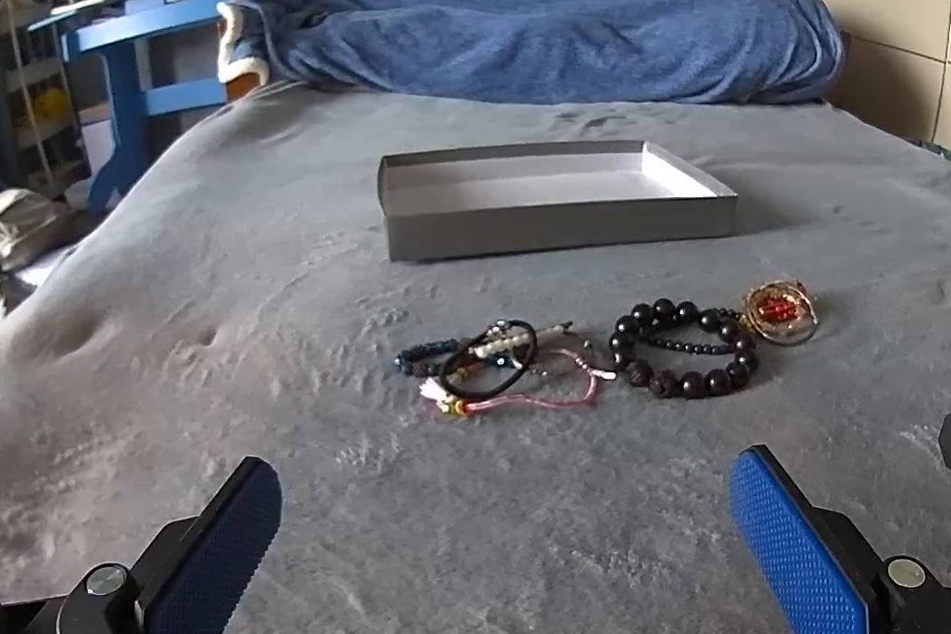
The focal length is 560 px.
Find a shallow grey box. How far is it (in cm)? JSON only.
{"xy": [620, 209], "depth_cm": 42.2}
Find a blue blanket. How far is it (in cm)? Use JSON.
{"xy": [706, 24], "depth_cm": 105.7}
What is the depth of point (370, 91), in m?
1.10
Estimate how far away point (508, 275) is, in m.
0.40
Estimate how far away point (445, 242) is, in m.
0.41
